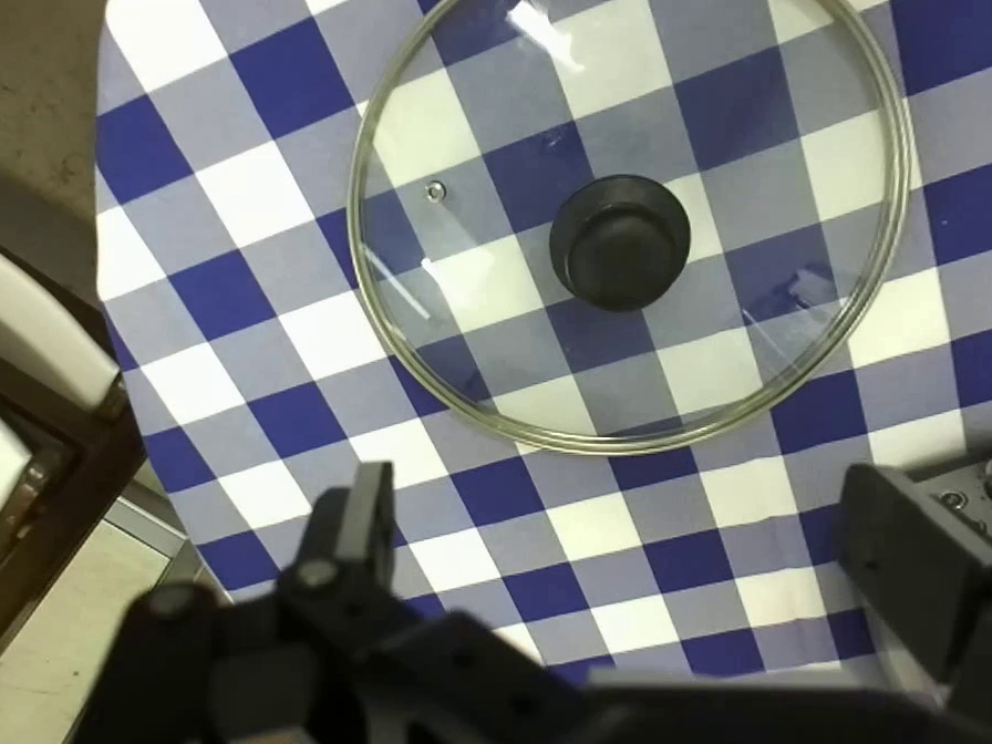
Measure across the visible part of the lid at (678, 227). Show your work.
Physical size ≈ 25.1 cm
Edges: (349, 227), (900, 227)
Size in pixels = 900 - 349 = 551 px
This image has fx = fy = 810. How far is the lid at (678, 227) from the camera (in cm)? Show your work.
Distance from the camera = focal length · physical size / size in pixels = 810 · 25.1 / 551 = 36.9 cm
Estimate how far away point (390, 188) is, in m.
0.385
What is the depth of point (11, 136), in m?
1.202
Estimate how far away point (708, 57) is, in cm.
34.0
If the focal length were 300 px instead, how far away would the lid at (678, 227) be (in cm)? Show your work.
Distance from the camera = focal length · physical size / size in pixels = 300 · 25.1 / 551 = 13.7 cm
